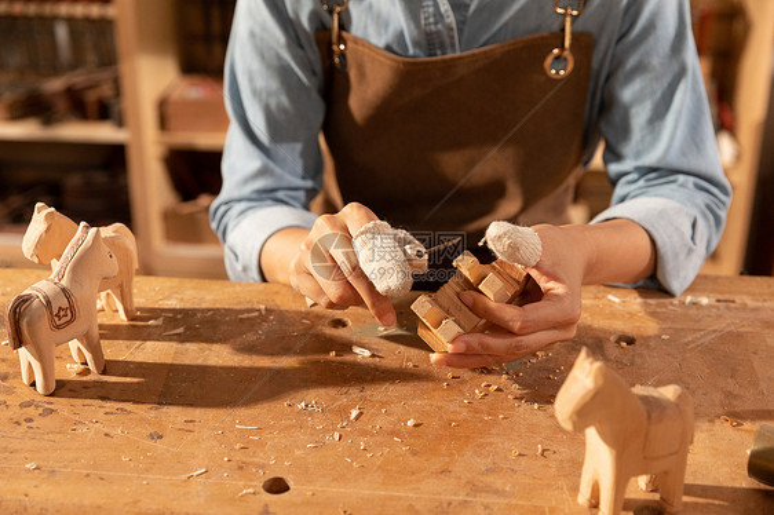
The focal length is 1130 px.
distance camera the small wooden horse figurine at (62,311)
Reply in plain English. Answer: I'd say 93.0 cm.
